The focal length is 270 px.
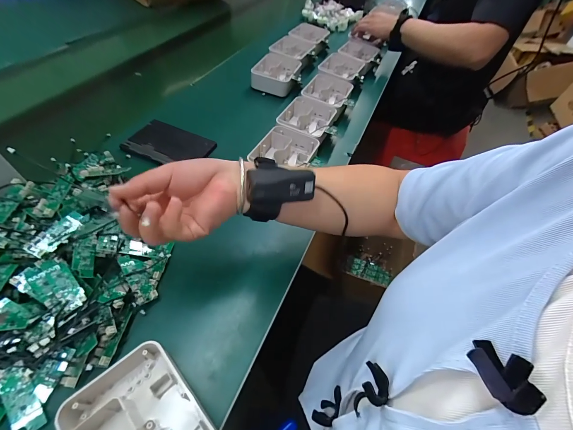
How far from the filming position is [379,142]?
110.3cm

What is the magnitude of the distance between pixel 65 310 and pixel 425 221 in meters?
0.43

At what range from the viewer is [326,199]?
0.29 m

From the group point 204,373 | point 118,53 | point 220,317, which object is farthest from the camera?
point 118,53

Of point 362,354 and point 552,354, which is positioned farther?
point 362,354

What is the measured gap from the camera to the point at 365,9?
1028 millimetres

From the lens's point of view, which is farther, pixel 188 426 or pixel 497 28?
pixel 497 28

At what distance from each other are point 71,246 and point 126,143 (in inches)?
9.38

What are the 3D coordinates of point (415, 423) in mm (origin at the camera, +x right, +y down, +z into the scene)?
(87, 141, 183)

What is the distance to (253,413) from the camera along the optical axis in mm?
608

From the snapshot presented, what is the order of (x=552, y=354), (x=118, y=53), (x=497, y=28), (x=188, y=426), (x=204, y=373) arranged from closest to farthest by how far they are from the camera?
1. (x=552, y=354)
2. (x=188, y=426)
3. (x=204, y=373)
4. (x=497, y=28)
5. (x=118, y=53)

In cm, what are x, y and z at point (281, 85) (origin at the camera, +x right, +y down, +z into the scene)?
(-1.2, -30.7, 63.8)

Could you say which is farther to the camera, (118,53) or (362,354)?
(118,53)

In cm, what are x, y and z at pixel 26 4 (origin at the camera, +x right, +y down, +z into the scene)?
(-114.2, -92.6, 118.6)

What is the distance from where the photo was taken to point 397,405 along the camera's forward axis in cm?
21.0

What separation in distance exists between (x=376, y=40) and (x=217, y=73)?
0.49 m

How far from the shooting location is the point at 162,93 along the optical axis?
0.68 metres

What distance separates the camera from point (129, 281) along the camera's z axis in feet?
1.11

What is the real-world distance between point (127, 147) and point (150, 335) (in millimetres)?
351

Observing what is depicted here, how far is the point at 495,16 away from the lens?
64.4cm

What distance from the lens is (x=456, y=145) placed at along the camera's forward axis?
3.231 ft

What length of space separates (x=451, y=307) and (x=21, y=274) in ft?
1.51

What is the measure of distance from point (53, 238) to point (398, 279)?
423mm
